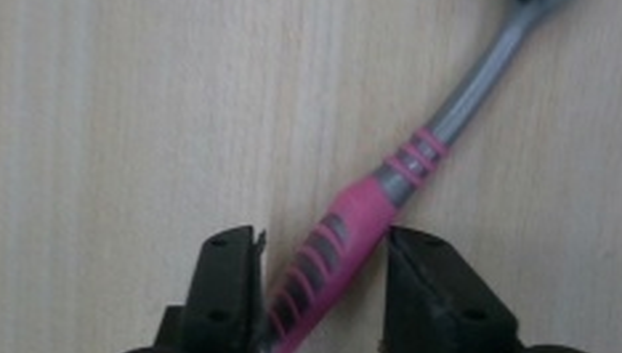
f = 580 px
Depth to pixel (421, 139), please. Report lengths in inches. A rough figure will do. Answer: roughly 4 in
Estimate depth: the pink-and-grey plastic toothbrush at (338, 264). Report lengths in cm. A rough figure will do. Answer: roughly 10 cm
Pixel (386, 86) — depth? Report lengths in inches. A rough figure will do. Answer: roughly 5 in
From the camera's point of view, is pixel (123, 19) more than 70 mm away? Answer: yes
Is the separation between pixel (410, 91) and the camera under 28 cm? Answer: yes
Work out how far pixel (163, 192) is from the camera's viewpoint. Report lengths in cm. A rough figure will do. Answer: roughly 12 cm
